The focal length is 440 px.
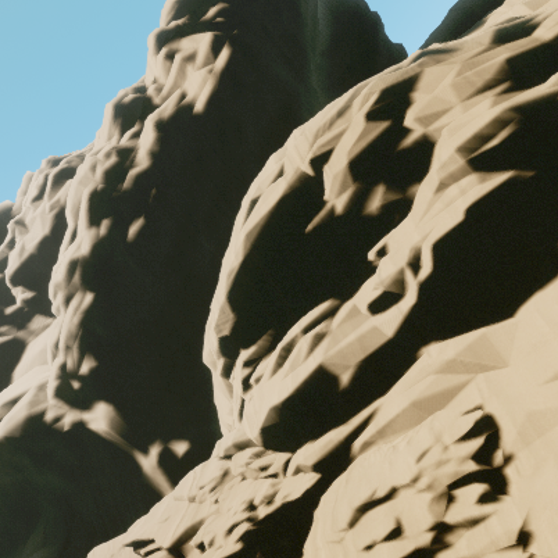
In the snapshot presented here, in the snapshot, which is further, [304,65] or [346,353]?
[304,65]

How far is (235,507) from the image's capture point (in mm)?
13957

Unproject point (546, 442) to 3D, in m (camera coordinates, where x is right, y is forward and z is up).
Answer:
(5.76, 9.40, -3.55)

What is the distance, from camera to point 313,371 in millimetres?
14782

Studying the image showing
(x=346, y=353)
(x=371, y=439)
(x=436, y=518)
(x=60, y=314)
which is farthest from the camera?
(x=60, y=314)

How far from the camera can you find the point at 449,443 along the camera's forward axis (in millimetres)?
10589

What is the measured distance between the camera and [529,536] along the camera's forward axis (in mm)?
8290

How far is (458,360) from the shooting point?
12.1 m

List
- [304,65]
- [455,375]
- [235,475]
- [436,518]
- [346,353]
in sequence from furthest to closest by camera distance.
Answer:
[304,65]
[235,475]
[346,353]
[455,375]
[436,518]

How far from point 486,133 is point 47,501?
1491 inches

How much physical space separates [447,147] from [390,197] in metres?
2.54

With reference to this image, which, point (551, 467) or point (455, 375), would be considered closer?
point (551, 467)

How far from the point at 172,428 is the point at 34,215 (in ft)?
123

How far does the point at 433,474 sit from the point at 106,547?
58.2 ft

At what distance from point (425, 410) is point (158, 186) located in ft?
89.0

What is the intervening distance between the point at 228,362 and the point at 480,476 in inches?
464

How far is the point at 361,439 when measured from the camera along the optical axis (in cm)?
1306

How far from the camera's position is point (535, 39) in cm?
1373

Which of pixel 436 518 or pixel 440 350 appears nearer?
pixel 436 518

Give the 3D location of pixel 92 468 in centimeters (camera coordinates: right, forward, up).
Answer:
(-1380, 3130, -1405)

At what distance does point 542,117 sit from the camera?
11855 millimetres

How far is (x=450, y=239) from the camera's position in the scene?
1265 centimetres

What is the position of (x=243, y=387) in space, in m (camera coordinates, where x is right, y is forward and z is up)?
(-1.46, 17.81, -4.52)
